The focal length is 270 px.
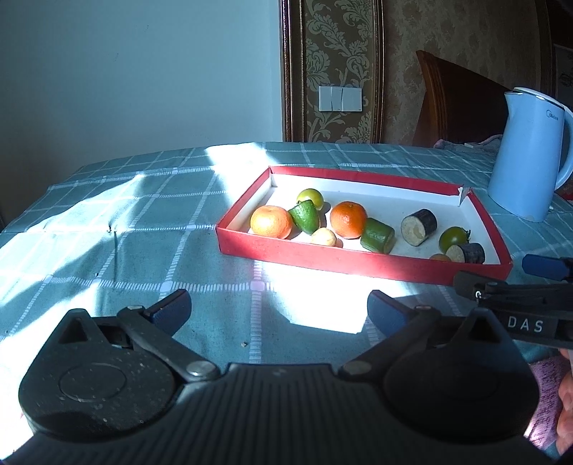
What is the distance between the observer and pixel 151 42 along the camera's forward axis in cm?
63.2

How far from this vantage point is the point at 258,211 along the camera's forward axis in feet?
0.95

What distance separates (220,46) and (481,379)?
92.7 centimetres

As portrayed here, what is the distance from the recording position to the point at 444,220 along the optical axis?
323mm

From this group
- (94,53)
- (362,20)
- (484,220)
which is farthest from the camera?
(362,20)

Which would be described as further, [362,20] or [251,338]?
[362,20]

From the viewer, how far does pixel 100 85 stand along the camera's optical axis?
0.65 metres

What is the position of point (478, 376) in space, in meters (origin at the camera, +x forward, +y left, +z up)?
(0.045, -0.050, -0.038)

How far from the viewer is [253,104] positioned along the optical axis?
827 mm

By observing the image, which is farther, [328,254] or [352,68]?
[352,68]

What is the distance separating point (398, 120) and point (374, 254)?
3.377ft

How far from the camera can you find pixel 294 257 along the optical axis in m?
0.26

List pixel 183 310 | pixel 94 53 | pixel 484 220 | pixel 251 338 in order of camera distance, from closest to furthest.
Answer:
pixel 183 310 → pixel 251 338 → pixel 484 220 → pixel 94 53

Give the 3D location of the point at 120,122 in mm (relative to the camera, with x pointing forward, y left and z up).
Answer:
(736, 533, 350)

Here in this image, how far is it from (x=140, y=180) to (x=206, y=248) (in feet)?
0.98

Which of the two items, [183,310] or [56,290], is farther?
[56,290]

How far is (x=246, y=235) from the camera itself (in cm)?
25.5

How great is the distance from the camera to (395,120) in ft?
3.32

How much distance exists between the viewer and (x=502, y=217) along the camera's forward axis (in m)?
0.34

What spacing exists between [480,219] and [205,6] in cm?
91.6

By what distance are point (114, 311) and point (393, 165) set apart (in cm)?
54.3

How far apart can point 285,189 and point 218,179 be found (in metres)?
0.13

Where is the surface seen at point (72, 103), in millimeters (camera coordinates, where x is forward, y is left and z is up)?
(636, 705, 420)
